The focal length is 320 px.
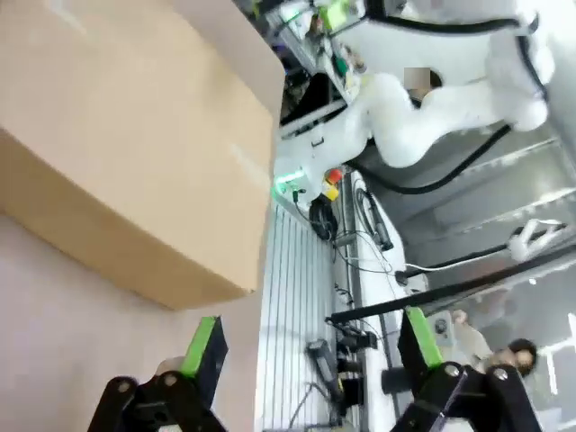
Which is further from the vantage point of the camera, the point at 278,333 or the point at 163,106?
the point at 278,333

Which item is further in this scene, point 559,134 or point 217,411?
point 559,134

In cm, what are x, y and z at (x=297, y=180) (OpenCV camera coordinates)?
(0.7, -13.4, 83.0)

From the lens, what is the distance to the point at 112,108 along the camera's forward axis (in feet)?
0.630

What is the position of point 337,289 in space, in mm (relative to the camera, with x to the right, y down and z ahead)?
(132, 178, 999)

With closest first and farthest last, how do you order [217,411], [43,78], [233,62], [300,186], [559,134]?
1. [43,78]
2. [217,411]
3. [233,62]
4. [300,186]
5. [559,134]

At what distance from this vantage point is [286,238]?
0.832 metres

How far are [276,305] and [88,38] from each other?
615 mm

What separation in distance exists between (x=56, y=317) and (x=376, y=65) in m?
3.572

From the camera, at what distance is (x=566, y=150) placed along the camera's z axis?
2.363m

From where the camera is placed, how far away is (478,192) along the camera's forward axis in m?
2.913

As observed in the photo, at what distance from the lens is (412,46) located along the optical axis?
2.826 meters

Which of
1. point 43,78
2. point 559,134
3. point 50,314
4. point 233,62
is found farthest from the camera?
point 559,134

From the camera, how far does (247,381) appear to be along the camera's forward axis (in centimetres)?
36.1

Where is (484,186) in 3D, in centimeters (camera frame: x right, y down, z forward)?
(192.2, -46.4, 289.6)

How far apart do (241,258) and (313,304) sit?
59.4 cm

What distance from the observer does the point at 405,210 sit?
3.383 m

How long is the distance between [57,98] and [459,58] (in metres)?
3.781

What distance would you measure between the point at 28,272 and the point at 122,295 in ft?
0.305

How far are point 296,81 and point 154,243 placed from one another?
193.2 centimetres

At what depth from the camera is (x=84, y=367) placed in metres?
0.209

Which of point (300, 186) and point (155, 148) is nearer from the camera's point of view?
point (155, 148)

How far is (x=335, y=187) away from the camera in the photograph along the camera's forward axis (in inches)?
40.34
